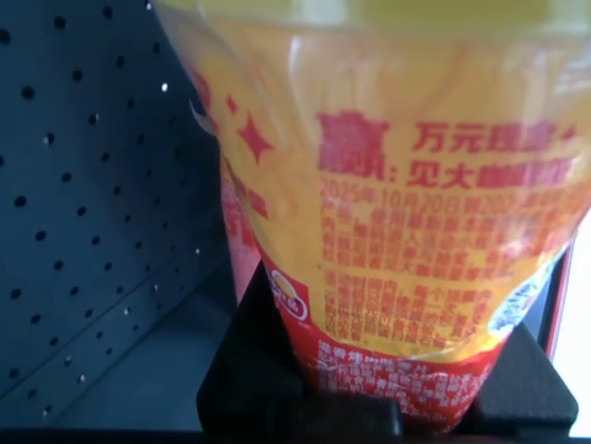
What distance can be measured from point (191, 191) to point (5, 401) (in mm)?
170

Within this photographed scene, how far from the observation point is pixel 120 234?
0.276 m

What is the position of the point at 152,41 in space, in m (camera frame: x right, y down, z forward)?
(-0.082, -0.105, 0.247)

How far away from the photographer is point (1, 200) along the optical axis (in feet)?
0.680

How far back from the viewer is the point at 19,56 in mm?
192

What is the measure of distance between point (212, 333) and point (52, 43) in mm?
231

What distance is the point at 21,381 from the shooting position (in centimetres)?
25.4

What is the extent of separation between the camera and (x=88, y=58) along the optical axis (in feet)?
0.717

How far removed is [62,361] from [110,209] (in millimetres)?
104

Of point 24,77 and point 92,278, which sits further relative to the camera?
point 92,278

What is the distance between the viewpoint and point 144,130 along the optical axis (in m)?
0.264

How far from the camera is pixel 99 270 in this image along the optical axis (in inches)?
10.71

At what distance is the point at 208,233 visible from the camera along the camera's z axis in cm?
35.9

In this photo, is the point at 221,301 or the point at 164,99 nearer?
the point at 164,99

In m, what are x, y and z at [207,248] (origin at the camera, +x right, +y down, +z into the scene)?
(-0.075, 0.023, 0.364)

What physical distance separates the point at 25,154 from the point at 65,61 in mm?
49

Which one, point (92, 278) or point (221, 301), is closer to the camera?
point (92, 278)
